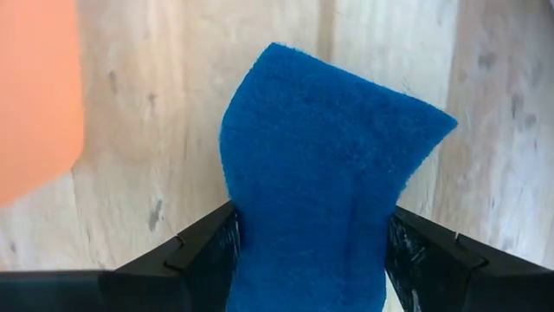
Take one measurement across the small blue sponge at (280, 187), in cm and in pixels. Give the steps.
True size ≈ 5.9 cm
Opposite edges: (222, 164), (386, 230)
Size in the image = √((386 − 222)² + (230 − 164)²) = 177 px
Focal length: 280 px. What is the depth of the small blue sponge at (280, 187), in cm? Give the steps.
Distance from the camera = focal length × true size / size in the image = 280 × 5.9 / 177 = 9.3 cm
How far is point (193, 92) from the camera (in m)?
0.094
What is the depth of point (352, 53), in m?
0.091
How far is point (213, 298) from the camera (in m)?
0.074
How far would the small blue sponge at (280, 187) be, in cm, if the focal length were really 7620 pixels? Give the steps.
Distance from the camera = focal length × true size / size in the image = 7620 × 5.9 / 177 = 254.0 cm
